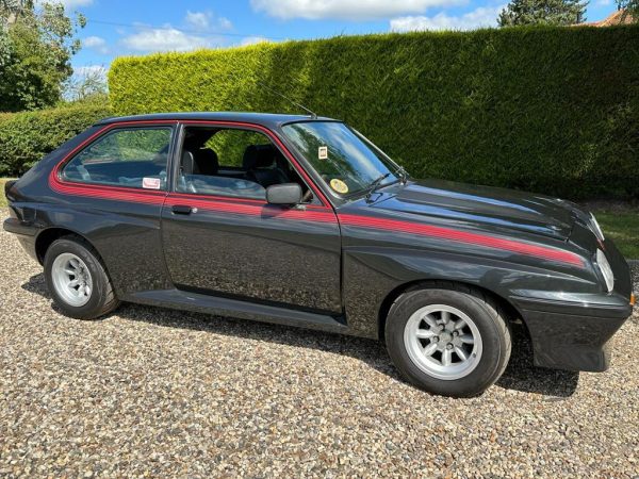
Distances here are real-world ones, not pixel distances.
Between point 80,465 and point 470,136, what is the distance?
8.23 metres

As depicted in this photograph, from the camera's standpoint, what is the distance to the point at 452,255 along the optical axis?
2.93m

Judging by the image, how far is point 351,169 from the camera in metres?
3.72

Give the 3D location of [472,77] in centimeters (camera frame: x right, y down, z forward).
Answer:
(264, -281, 896)

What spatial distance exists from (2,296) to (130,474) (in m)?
3.22

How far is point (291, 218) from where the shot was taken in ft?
10.9

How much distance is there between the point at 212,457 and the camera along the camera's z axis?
2543 millimetres

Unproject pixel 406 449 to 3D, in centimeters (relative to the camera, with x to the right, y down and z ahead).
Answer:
(43, 105, 260)

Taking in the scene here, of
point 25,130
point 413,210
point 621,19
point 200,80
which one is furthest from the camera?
point 25,130

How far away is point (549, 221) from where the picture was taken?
3.27 m

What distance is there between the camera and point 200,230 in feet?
11.7

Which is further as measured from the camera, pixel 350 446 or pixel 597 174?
pixel 597 174

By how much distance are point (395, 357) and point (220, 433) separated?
1.12 meters

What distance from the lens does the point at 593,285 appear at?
108 inches

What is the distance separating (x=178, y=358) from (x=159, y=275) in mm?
644

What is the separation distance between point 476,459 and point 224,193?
7.38 ft

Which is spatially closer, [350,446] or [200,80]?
[350,446]

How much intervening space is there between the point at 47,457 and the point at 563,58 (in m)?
8.96

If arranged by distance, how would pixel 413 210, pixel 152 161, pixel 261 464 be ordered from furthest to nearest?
pixel 152 161, pixel 413 210, pixel 261 464

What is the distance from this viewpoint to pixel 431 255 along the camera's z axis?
2.97 m

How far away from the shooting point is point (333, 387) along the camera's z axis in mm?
3176

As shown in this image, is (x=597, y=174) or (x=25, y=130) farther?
(x=25, y=130)

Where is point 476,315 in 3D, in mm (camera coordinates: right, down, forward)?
(881, 427, 2910)
